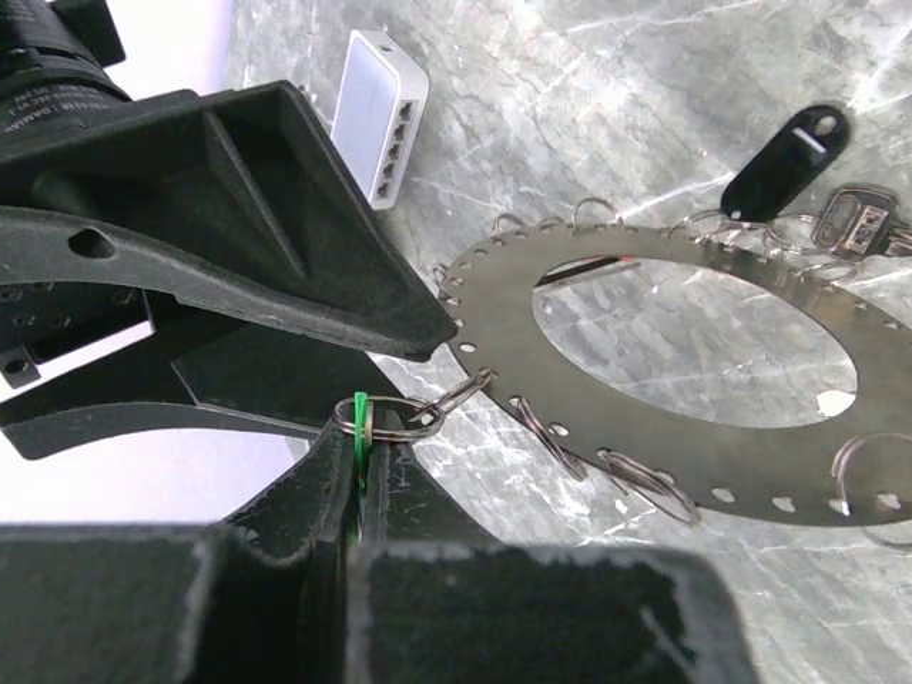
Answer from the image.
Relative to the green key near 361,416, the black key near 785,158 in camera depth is farther.
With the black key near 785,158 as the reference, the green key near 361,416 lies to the left in the picture.
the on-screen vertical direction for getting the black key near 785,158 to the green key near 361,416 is down
